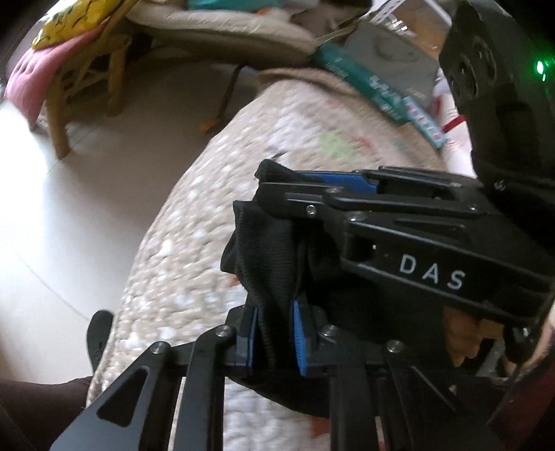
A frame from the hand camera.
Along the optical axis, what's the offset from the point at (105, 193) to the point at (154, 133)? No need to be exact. 139 mm.
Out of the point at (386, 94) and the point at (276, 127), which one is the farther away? The point at (386, 94).
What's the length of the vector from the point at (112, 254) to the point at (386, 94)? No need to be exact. 815 mm.
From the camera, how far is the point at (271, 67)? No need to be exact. 425 mm.
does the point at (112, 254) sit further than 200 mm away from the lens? Yes.
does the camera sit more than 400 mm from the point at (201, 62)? Yes.
